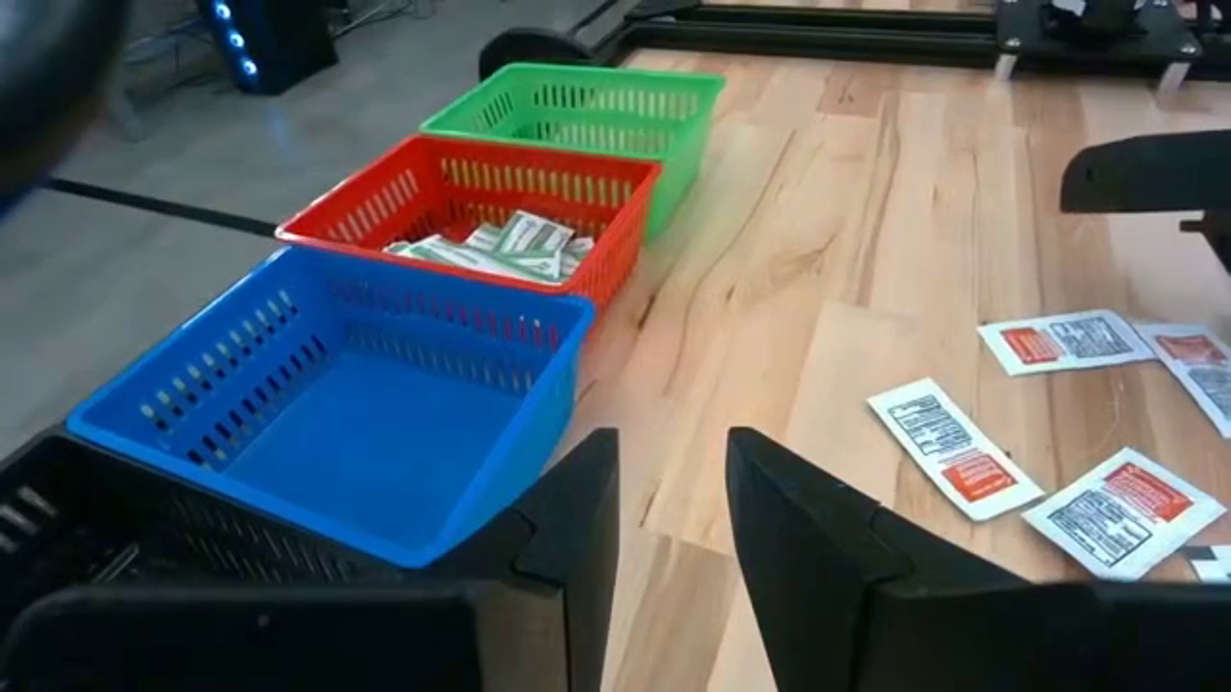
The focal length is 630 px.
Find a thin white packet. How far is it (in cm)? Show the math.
Location: (964, 462)
Endpoints: (892, 390), (1008, 508)
Apparent size = √((1008 - 892)² + (508 - 390)²) = 165 px
True size ≈ 6.1 cm
Distance = focal length × true size / apparent size = 630 × 6.1 / 165 = 23.3 cm
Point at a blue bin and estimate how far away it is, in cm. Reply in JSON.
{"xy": [352, 400], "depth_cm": 27.8}
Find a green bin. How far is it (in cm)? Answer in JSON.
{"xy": [629, 114], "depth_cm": 40.8}
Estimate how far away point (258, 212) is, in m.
2.22
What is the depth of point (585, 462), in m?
0.09
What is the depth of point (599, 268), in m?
0.26
